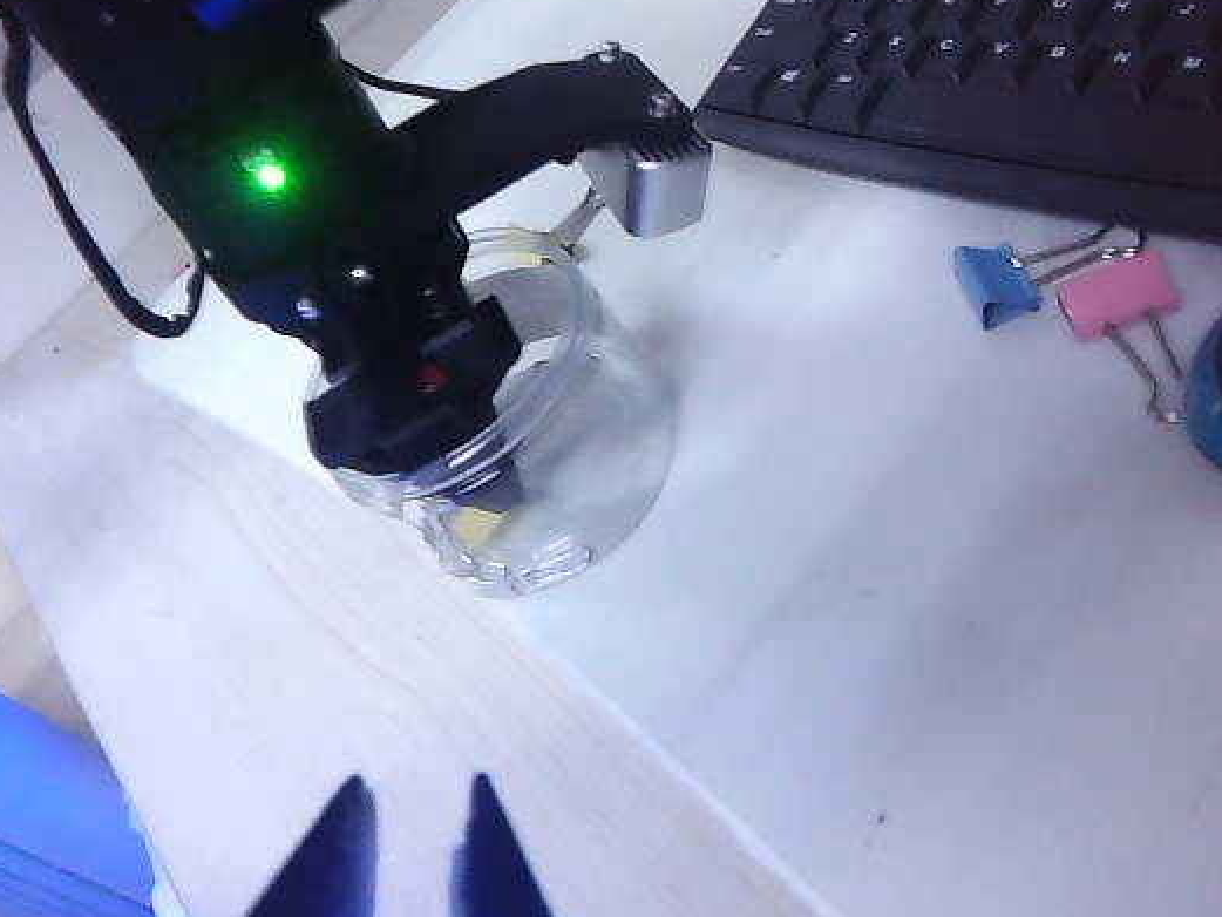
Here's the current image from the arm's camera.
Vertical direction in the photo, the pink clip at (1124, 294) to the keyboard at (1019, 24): up.
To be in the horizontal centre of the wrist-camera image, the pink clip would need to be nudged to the left.
